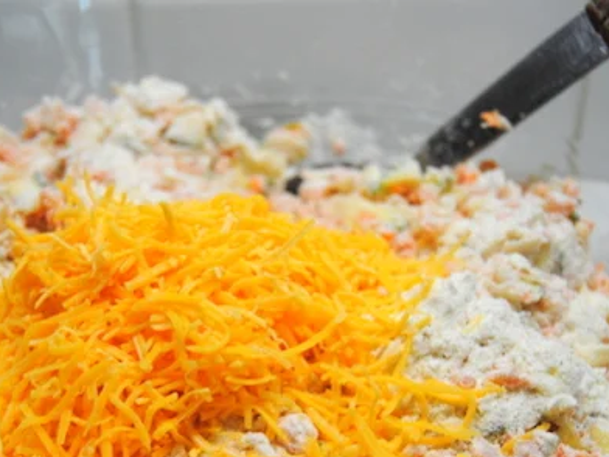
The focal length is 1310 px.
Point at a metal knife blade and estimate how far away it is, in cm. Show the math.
Position in the image: (519, 92)
Endpoints: (423, 165), (598, 33)
Size in the image = sqrt((598 - 423)^2 + (165 - 33)^2) = 219 px
Physical size: about 6.2 cm
Distance from the camera = focal length * physical size / size in the image = 1310 * 6.2 / 219 = 37.1 cm
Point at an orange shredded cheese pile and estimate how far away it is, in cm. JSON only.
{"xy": [173, 375], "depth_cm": 30.3}
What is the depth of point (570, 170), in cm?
40.0
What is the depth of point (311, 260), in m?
0.33
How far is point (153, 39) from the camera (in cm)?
41.7
